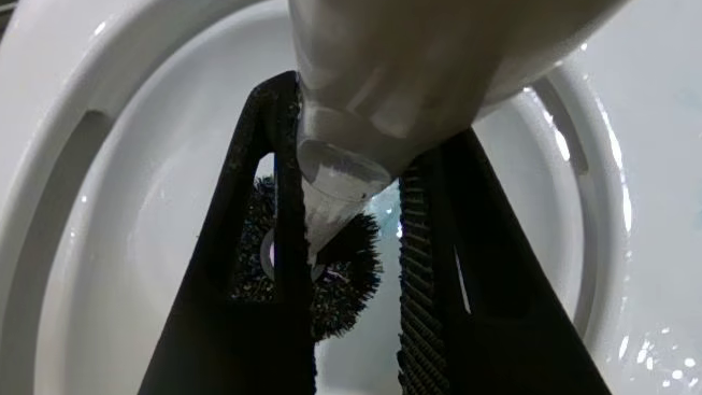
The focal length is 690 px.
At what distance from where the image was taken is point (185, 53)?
0.405m

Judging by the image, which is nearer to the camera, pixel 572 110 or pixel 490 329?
pixel 490 329

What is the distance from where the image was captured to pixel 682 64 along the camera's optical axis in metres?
0.313

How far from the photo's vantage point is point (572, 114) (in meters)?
0.339

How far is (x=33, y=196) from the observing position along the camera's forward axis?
1.167 feet

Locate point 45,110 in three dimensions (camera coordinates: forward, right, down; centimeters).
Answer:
(34.4, -15.9, -4.5)

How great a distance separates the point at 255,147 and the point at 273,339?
0.036 meters

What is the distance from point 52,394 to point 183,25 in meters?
0.225

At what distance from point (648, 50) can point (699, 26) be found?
23 mm

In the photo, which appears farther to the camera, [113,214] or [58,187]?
[113,214]

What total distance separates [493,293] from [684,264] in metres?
0.255

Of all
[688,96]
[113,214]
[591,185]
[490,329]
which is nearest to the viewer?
[490,329]

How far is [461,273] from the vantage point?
0.089 meters

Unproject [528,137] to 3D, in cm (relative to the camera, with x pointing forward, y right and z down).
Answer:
(39.1, 9.6, -3.4)

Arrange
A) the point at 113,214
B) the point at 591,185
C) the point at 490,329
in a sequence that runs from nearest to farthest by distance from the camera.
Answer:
the point at 490,329, the point at 591,185, the point at 113,214

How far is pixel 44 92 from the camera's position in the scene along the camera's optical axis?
13.56 inches

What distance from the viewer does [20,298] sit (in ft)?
1.217

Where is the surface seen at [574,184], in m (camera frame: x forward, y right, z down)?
(0.381, 0.117, -0.008)

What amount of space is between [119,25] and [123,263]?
0.536 ft

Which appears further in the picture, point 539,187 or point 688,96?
point 539,187

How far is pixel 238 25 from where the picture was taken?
0.405m

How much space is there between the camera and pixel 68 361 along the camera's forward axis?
404 mm

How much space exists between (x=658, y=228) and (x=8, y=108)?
0.318 meters
